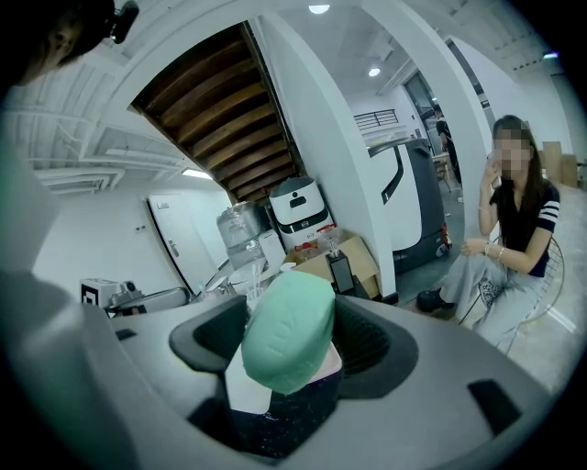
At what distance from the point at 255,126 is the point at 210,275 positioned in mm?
2912

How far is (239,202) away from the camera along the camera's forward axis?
99.40 inches

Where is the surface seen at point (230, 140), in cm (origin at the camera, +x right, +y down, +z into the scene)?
(-80.3, -116.7, 153.1)

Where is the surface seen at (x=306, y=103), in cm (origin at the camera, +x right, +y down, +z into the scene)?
(10.1, -89.6, 76.8)

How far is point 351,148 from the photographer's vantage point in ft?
1.90

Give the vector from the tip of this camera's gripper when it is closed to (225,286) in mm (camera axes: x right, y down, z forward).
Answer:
(-256, 168, 382)

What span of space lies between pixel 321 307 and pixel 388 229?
0.76 metres

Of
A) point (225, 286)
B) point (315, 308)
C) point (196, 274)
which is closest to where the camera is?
point (315, 308)

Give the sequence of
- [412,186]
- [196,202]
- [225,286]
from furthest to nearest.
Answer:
[196,202] > [412,186] > [225,286]

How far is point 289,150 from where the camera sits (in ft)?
6.16

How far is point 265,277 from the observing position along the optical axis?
116.9 cm

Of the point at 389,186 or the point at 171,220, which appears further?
the point at 171,220

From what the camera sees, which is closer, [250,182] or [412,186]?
[412,186]

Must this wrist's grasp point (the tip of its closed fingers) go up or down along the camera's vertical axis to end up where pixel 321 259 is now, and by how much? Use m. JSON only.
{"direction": "down", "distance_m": 0.116}

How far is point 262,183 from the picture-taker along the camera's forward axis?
238.1cm

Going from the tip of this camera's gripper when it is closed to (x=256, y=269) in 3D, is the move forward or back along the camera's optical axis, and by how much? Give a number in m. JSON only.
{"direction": "forward", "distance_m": 0.435}

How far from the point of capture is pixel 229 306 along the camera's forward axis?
0.09 metres

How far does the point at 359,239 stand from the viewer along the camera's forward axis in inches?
31.47

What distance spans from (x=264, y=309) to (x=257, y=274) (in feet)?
1.53

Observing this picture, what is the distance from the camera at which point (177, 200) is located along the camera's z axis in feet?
7.91

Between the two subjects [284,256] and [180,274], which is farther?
[180,274]

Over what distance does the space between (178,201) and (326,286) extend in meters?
3.44

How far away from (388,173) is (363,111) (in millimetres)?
6319

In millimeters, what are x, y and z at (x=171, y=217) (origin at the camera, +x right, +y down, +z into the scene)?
(-2314, -257, 2159)

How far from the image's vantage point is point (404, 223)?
0.86 metres

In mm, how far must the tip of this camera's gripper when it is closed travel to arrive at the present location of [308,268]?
705

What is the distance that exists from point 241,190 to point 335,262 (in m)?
2.43
